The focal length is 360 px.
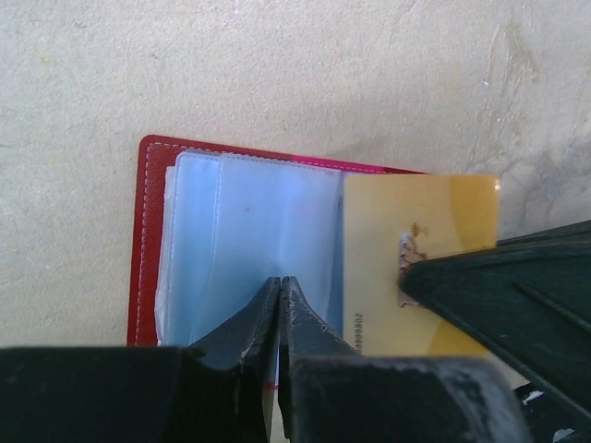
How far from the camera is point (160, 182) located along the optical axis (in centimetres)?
13.6

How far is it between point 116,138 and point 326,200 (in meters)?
0.085

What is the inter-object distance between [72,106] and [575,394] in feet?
0.622

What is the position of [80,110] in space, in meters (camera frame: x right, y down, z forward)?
(-0.077, -0.040, 0.125)

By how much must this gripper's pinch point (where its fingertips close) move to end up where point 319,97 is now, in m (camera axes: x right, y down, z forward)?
(0.017, -0.079, 0.004)

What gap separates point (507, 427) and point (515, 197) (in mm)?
195

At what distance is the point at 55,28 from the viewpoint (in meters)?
0.120

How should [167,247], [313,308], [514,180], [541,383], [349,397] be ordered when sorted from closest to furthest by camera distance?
1. [349,397]
2. [541,383]
3. [167,247]
4. [313,308]
5. [514,180]

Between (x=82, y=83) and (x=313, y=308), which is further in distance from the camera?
(x=313, y=308)

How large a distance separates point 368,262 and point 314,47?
0.300ft

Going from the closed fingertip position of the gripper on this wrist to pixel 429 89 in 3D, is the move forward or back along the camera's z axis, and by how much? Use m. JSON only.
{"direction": "forward", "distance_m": 0.020}

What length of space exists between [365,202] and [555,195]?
0.135 metres

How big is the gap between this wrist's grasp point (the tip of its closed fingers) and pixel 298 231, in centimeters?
2.4

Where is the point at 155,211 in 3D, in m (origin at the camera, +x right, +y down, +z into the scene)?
(-0.055, -0.005, 0.136)

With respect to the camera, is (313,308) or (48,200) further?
(313,308)

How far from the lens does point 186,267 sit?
0.140 metres

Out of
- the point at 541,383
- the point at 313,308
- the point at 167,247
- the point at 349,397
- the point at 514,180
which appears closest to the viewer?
the point at 349,397

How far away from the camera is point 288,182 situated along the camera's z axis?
14.9 cm

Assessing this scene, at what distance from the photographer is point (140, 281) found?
0.138 metres

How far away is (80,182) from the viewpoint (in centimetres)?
12.8

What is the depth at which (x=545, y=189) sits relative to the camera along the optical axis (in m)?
0.200

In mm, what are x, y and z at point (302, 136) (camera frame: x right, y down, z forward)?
(1, -37, 152)

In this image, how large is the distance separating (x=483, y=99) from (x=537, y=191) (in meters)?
0.063

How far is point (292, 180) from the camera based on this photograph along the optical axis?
150 millimetres

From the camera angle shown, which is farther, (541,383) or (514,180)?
(514,180)

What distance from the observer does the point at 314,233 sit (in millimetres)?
155

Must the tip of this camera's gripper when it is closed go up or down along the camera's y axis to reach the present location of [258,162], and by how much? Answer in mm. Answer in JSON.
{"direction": "up", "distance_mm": 50}
